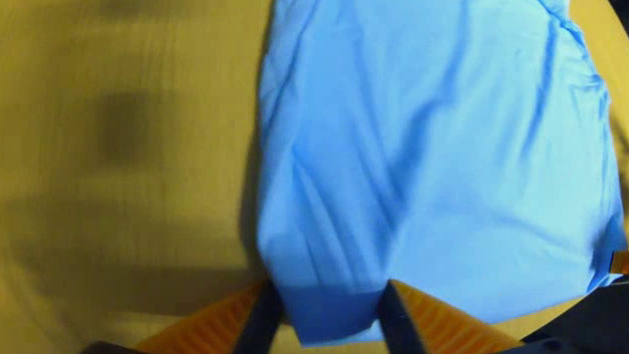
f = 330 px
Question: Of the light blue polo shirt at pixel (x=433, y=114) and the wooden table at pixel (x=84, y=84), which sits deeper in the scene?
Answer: It would be the light blue polo shirt.

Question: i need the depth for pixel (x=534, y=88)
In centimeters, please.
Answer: It's 21.1 cm away.

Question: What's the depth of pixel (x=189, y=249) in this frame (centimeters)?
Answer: Looks like 13.9 cm.

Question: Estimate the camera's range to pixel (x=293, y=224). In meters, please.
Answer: It's roughly 0.145 m from the lens.

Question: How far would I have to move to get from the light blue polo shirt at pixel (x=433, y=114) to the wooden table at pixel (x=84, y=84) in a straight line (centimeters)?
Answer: approx 19.7 cm

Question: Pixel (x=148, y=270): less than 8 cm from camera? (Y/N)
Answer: N

